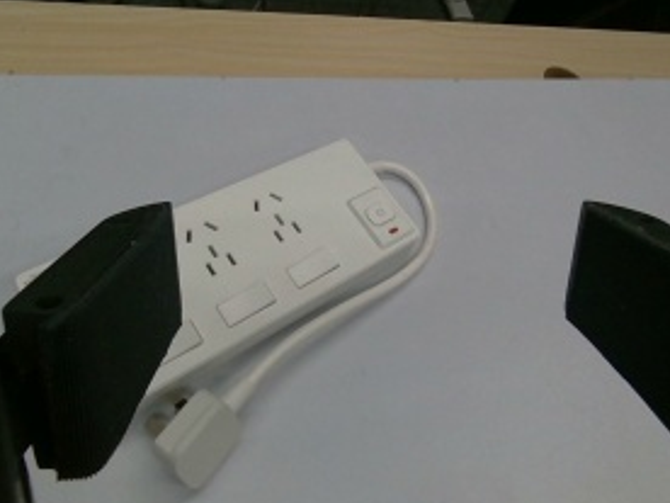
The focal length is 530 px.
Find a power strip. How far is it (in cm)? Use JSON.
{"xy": [299, 234], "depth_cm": 31.0}
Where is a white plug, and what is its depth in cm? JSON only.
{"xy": [197, 438], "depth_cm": 23.3}
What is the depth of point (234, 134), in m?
0.364
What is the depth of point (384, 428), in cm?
29.0
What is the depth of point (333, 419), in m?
0.285
